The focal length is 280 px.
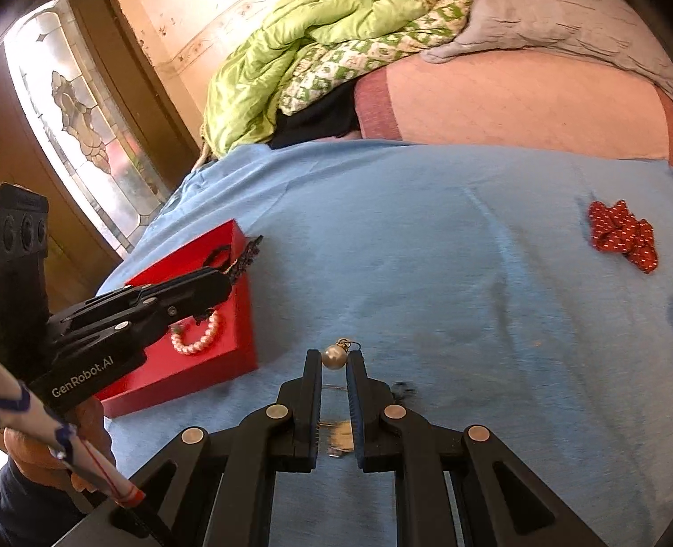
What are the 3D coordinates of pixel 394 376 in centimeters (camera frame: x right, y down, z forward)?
(4.2, 7.3, 18.3)

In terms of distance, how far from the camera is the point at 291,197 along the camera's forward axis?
444 millimetres

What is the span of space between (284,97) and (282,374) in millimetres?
651

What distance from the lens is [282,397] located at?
0.086m

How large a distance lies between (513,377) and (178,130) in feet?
4.487

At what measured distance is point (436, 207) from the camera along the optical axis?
0.998 feet

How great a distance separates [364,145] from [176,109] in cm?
100.4

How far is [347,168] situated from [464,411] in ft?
1.376

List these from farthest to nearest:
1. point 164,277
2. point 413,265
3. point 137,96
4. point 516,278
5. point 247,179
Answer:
point 137,96 > point 247,179 > point 164,277 > point 413,265 > point 516,278

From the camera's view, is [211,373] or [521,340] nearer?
[521,340]

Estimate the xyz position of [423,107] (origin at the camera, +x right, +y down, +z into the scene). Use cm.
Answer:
(16.7, -32.2, 43.8)

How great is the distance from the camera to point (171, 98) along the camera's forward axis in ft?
2.878

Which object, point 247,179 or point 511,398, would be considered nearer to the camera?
point 511,398

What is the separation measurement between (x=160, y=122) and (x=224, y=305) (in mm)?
1109

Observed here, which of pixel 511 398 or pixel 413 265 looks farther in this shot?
pixel 413 265

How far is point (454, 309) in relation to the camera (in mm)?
204

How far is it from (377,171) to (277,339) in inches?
12.22

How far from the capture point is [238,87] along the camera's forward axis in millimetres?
563

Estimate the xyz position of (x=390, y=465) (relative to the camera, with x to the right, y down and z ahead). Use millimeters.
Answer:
(16, 55, 64)

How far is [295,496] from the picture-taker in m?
0.134

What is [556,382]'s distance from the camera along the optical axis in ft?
0.425

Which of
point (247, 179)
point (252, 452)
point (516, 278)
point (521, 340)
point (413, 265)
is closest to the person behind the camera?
point (252, 452)

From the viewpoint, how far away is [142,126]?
811 millimetres
